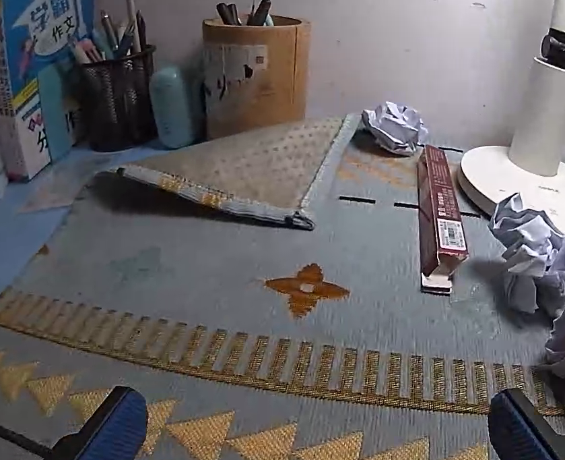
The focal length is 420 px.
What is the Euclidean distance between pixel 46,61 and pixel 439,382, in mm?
around 422mm
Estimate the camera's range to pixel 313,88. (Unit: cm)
around 40.0cm
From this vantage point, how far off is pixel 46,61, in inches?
around 13.3in
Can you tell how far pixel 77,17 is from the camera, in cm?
around 36.2cm
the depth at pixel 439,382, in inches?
around 6.6in
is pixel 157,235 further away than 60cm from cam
nope
